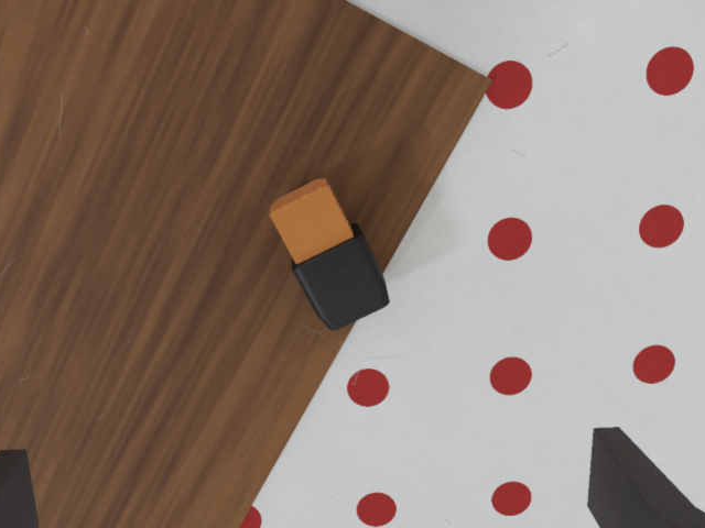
Find the depth of the plug located at column 329, row 255.
A: 0.221 metres B: 0.066 metres C: 0.120 metres D: 0.404 metres
A
How much is the distance from the plug located at column 329, row 255 to the point at column 689, row 361?
A: 0.074 metres B: 0.127 metres
B
The point at column 578, row 66 from the point at column 316, row 15, distance?
A: 0.077 metres B: 0.153 metres C: 0.604 metres D: 0.304 metres
A
Depth to the point at column 423, row 222, please.
A: 0.117 metres B: 0.240 metres C: 0.492 metres
B
Need depth of the point at column 578, row 66 from the camera.
A: 0.228 metres B: 0.123 metres
A
If I'm looking through this camera, how far away is the point at column 74, row 508?
A: 0.261 metres B: 1.962 metres C: 1.002 metres D: 0.512 metres
A
Q: distance between the point at column 423, row 222 and the point at column 179, row 149?
A: 0.077 metres B: 0.119 metres
A
How far off is the point at column 207, row 293 from whoever took this picture?
A: 1.162 metres B: 0.110 metres C: 0.241 metres D: 0.529 metres
C
